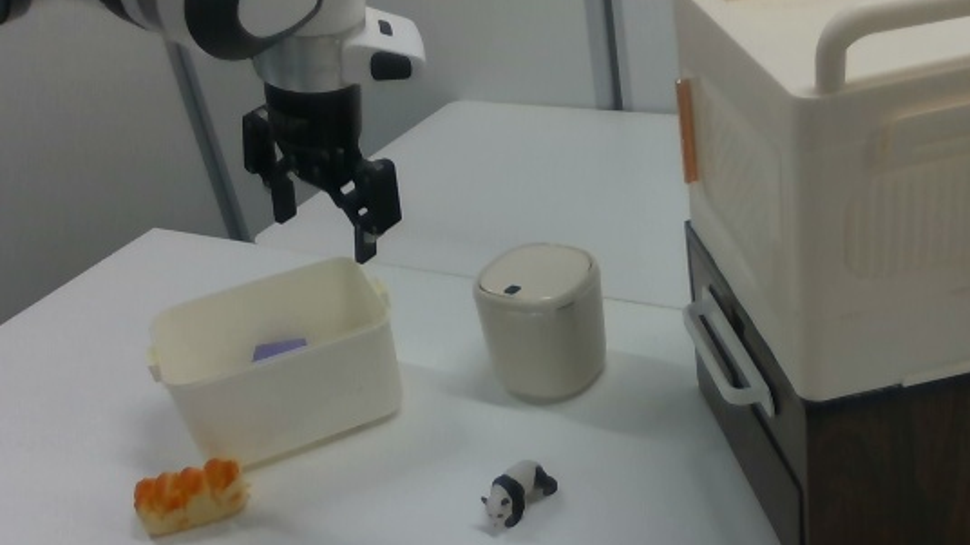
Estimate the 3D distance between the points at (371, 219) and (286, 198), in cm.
11.5
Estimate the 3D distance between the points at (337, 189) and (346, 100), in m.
0.081
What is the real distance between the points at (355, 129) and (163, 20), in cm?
19.9
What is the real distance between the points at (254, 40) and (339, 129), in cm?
14.9
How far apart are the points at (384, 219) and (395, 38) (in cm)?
15.1
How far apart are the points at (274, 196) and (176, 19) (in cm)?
27.3
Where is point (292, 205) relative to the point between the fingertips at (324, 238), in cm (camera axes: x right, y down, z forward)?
-3.2, -3.1, 1.1
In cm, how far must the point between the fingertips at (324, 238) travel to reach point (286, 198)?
4.9
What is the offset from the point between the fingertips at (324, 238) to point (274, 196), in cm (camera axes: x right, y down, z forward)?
-4.2, -3.5, -1.2
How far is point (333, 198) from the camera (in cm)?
91.7
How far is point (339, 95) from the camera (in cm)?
86.0
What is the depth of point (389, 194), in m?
0.911
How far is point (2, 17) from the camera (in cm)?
70.2
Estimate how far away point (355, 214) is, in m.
0.921
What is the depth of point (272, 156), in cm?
97.0
